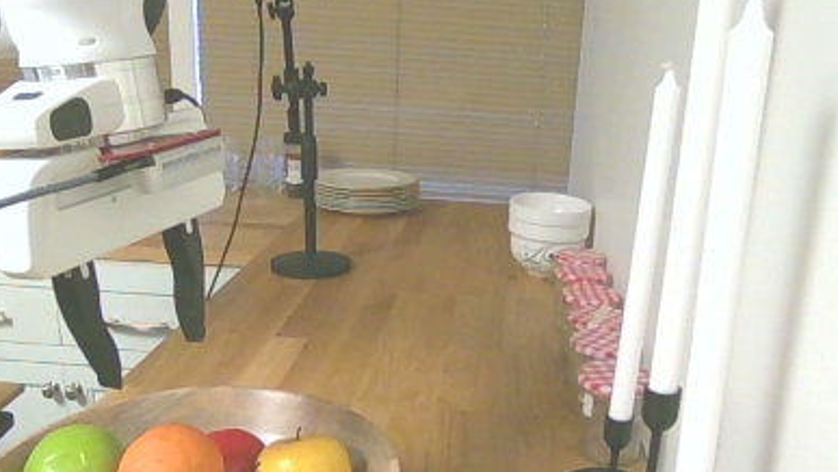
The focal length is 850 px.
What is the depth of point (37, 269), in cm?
52.1
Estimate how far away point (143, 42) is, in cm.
55.4
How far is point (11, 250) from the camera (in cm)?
51.3
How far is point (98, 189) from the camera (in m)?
0.562
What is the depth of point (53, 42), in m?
0.524
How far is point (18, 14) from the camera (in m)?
0.527
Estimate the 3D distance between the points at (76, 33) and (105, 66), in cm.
2.4
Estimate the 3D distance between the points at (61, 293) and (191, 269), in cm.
11.0
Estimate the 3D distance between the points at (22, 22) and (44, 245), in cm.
14.0
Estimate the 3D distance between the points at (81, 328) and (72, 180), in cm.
10.3
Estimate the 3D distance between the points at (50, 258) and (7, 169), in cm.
5.9
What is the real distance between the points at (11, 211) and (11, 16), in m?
0.130
